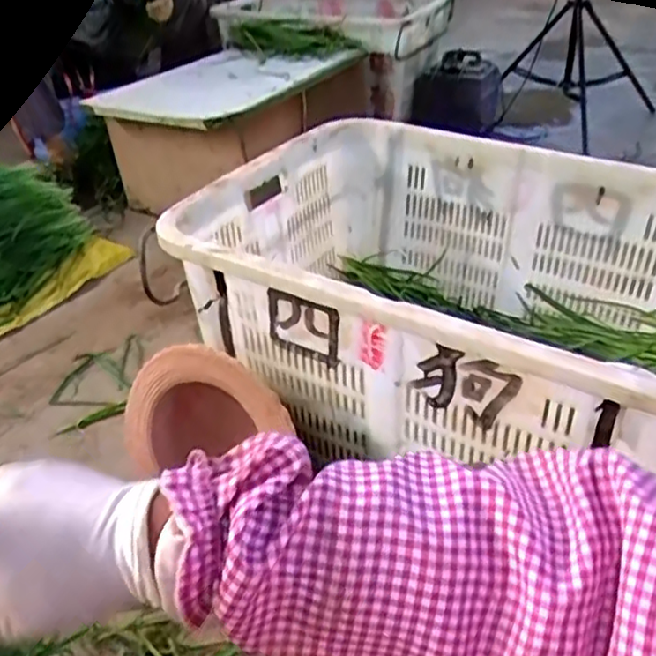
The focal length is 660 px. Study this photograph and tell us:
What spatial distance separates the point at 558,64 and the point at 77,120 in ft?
4.200

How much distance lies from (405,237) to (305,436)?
416mm

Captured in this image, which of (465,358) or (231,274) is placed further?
(231,274)

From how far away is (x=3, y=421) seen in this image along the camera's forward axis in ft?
3.325

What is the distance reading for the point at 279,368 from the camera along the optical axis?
0.805m

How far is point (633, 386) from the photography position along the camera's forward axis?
53.9 cm

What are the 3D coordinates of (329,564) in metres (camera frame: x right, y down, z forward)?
(0.001, 0.098, 0.274)

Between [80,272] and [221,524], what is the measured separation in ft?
3.927

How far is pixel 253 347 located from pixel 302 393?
0.272 feet

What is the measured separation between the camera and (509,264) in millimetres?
1033

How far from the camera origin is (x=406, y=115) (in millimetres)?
1822

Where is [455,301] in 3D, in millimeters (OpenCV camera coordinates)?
(219, -45, 1132)

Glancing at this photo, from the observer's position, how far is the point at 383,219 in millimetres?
1107

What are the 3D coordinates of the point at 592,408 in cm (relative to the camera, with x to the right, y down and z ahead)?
(23.6, 7.2, 58.8)

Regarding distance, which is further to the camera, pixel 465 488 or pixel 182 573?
pixel 465 488

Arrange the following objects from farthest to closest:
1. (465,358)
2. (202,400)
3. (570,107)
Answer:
(570,107) > (202,400) > (465,358)

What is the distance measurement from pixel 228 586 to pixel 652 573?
0.166m

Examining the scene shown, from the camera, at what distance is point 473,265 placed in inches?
42.11

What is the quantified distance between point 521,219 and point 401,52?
3.294 feet

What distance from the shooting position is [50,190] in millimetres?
1453

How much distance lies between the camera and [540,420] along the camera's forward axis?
0.628 metres

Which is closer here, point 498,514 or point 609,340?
point 498,514

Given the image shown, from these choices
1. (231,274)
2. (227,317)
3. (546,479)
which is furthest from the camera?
(227,317)
